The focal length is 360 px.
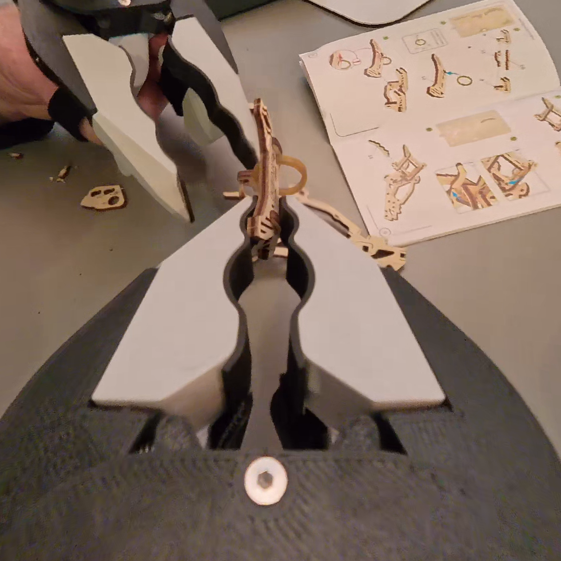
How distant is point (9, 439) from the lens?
60 millimetres

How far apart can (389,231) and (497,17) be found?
0.196m

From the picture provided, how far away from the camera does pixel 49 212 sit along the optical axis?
0.245 meters

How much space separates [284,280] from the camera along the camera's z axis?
20.3 cm

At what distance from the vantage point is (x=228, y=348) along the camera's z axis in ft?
0.246

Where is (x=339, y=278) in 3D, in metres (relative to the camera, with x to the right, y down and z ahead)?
(0.015, -0.001, 0.092)

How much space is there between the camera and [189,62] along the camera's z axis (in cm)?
18.0

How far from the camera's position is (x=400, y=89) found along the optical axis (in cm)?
23.9

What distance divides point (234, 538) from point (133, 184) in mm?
244

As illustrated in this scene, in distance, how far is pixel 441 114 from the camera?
235 mm

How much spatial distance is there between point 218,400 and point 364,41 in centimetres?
28.0

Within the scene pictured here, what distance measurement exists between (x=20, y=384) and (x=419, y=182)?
0.832ft

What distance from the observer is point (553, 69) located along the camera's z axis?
236mm

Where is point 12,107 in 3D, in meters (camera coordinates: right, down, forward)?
(-0.185, -0.120, 0.228)

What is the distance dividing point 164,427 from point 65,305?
0.186m

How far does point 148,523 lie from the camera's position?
4.9 centimetres

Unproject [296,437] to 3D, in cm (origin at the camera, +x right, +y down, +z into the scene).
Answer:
(0.7, 6.9, 17.1)
